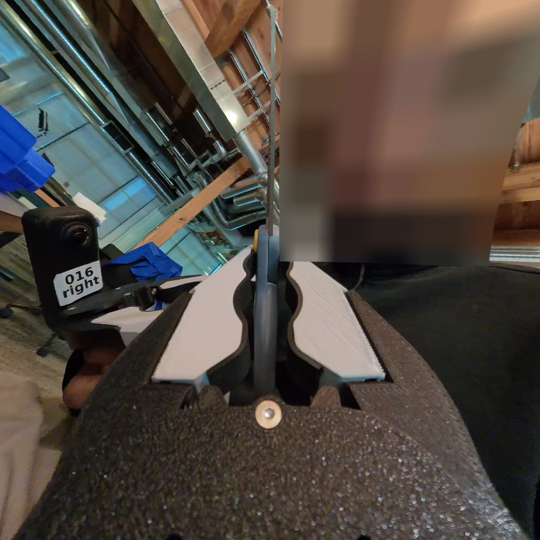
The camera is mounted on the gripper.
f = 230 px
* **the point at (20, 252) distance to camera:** 2.97 meters.
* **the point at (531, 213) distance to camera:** 2.32 meters.
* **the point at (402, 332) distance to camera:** 0.21 meters.
